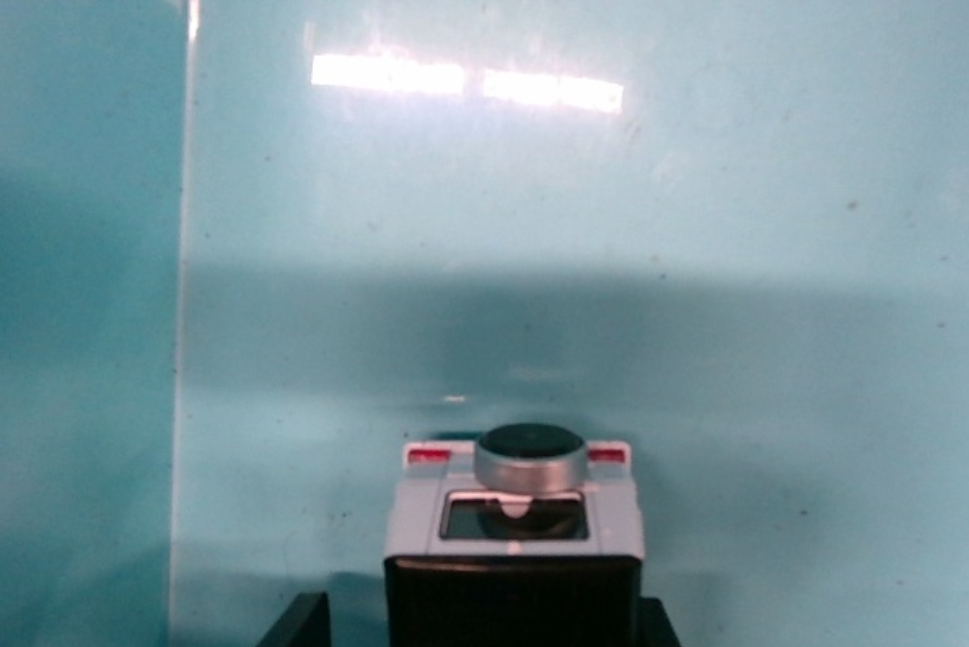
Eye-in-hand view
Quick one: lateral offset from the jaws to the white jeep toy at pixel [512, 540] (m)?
0.008 right
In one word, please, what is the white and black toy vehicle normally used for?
Playing
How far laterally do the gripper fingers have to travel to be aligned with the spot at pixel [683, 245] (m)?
0.046 right
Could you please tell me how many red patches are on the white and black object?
There are two red patches on it.
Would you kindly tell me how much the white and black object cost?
Sorry, I can't tell its price.
